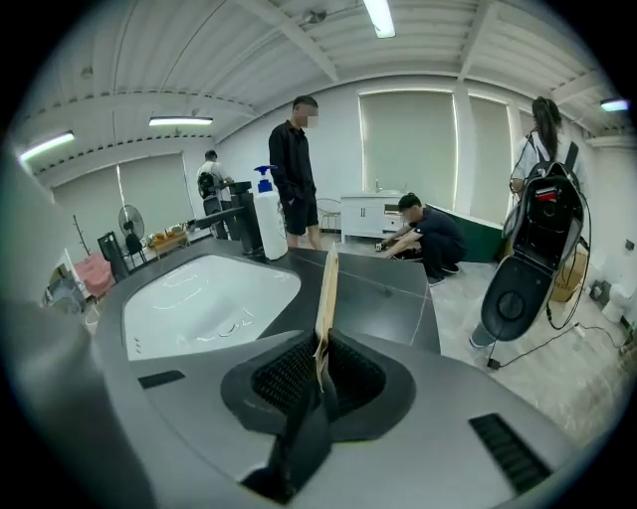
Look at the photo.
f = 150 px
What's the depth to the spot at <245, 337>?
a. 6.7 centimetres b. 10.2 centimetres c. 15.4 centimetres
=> c. 15.4 centimetres
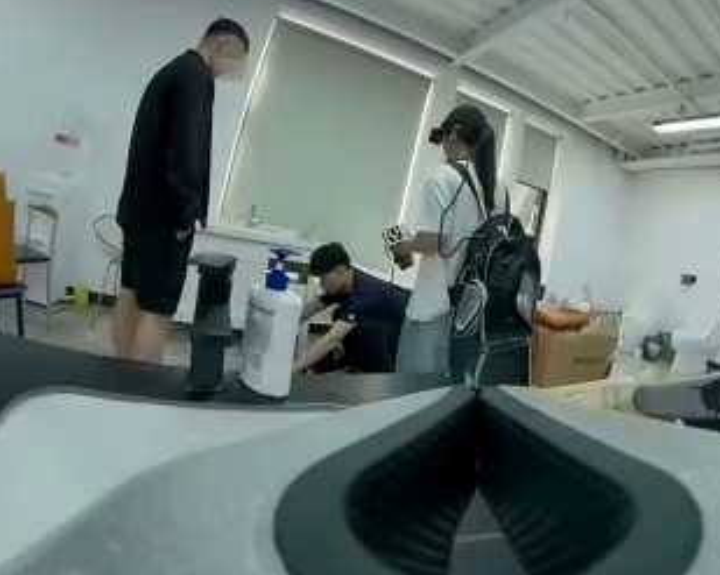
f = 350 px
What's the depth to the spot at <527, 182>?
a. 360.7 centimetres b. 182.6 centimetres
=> a. 360.7 centimetres
